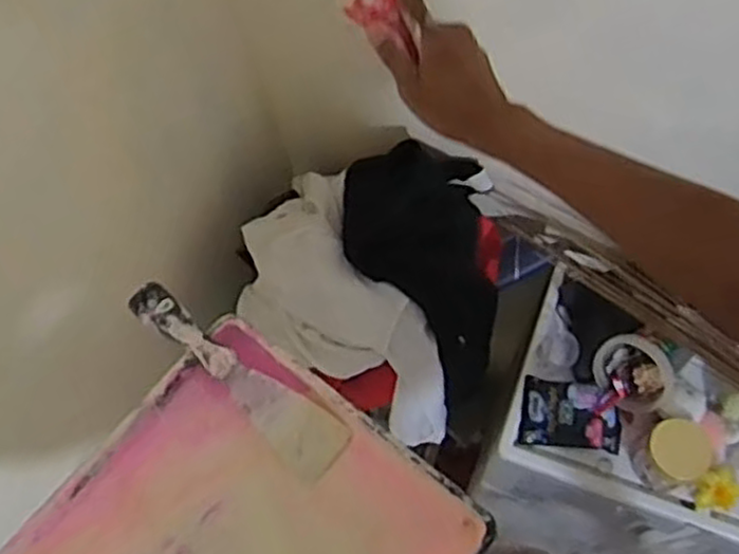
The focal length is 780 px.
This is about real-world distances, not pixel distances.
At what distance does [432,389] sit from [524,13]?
2.229ft

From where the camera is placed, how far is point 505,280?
4.519ft

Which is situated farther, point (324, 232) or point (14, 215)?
point (324, 232)

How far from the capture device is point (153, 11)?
3.265 ft

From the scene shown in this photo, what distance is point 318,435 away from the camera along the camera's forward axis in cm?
61.8

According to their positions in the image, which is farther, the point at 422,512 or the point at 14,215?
the point at 14,215

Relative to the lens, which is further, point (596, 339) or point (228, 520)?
point (596, 339)

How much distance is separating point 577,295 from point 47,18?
34.34 inches

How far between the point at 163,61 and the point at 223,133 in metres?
0.211

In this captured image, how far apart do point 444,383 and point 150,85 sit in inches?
26.94

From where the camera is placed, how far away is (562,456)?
4.102 ft

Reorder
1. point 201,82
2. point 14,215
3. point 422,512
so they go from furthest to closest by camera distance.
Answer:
point 201,82
point 14,215
point 422,512

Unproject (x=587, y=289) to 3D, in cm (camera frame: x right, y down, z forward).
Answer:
(35.2, 2.0, 125.4)

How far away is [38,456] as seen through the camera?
3.628 ft

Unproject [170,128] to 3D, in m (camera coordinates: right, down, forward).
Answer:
(-0.287, -0.215, 1.145)

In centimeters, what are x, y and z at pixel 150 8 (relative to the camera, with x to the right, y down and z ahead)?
(-27.3, -33.4, 98.8)

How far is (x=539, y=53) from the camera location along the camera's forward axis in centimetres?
98.4

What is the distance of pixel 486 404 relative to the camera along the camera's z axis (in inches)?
85.45

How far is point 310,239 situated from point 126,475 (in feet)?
2.001

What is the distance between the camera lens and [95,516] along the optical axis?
618 millimetres

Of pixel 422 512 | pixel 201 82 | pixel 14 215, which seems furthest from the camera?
pixel 201 82

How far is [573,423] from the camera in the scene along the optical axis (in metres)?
1.239

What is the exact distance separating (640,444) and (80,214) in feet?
3.008
